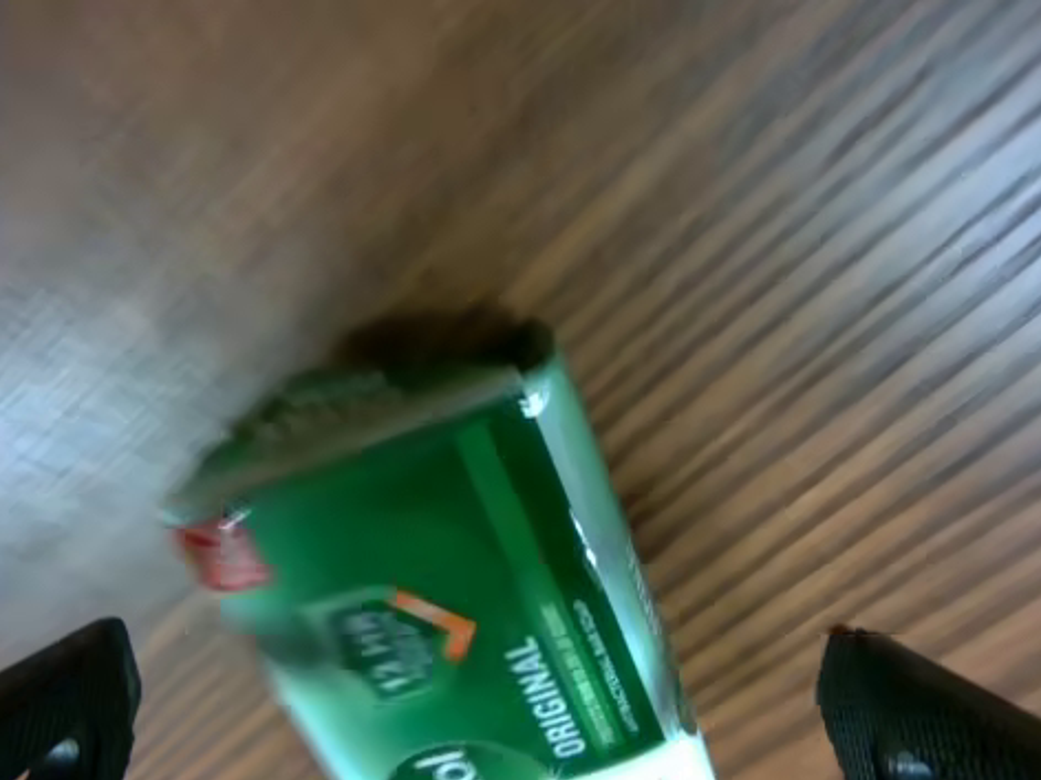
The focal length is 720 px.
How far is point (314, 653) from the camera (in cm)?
9.6
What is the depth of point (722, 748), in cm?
13.9
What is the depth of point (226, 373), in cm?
10.7
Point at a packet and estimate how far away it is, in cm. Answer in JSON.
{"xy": [439, 596], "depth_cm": 9.2}
